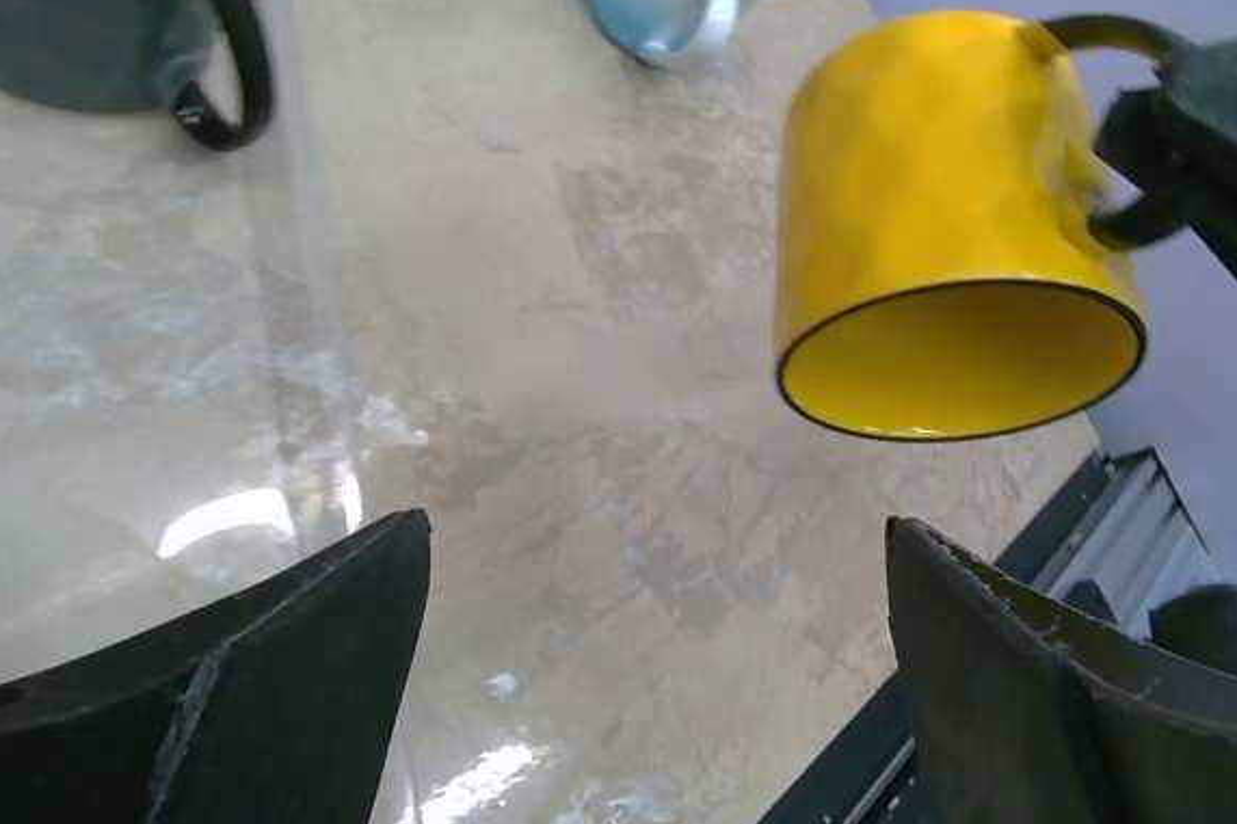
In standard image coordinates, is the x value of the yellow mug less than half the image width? no
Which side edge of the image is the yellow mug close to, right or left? right
